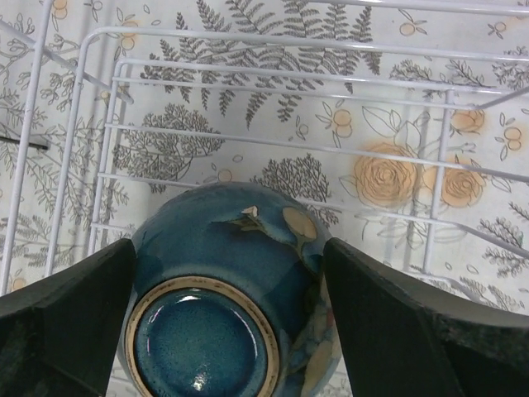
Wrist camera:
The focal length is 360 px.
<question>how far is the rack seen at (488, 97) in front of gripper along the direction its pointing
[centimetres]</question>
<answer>Around 10.0 cm.</answer>
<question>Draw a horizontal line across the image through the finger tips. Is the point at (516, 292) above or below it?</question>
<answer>Below.</answer>
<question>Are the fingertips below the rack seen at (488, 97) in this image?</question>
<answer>Yes.</answer>
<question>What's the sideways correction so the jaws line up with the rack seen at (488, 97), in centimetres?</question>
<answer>15.3 cm to the right.</answer>
